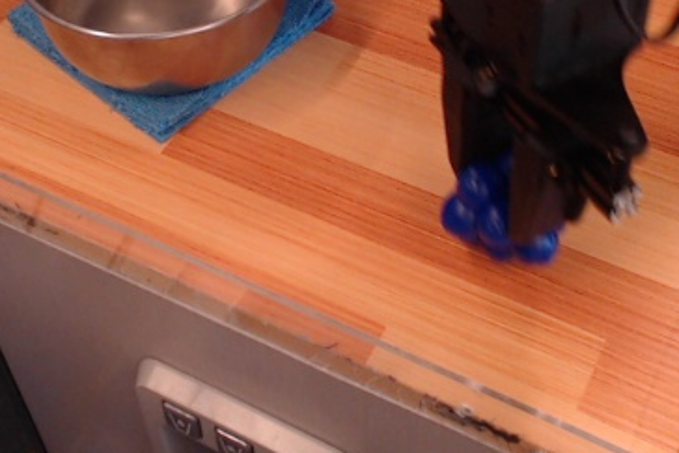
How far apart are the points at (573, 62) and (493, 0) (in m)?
0.031
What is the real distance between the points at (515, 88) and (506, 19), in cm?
3.5
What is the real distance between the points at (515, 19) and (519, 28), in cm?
0.3
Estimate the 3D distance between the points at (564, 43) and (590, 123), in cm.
2.7
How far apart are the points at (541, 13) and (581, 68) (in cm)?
3.1
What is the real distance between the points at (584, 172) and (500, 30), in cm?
5.0
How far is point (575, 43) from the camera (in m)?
0.343
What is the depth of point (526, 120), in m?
0.366
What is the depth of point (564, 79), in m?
0.345
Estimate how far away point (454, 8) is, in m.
0.378
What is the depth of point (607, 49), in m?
0.353
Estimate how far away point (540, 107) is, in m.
0.363
